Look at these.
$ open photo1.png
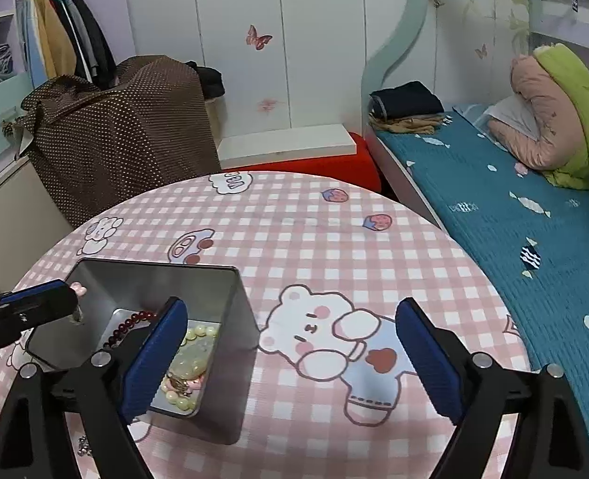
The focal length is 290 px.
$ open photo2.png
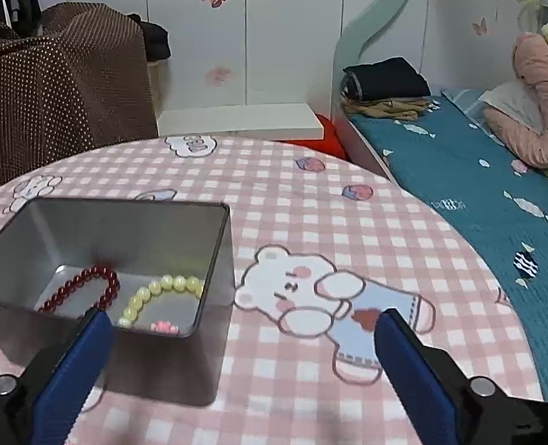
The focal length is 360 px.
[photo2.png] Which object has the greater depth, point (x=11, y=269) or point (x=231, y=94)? point (x=231, y=94)
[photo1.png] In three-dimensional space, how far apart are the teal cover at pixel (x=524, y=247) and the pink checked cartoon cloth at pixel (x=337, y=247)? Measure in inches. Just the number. 25.7
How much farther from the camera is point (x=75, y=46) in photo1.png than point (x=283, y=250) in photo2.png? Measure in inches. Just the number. 17.7
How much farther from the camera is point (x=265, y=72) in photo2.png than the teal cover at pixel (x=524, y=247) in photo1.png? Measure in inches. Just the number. 32.4
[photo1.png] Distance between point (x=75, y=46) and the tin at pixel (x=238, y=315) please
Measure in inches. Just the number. 52.0
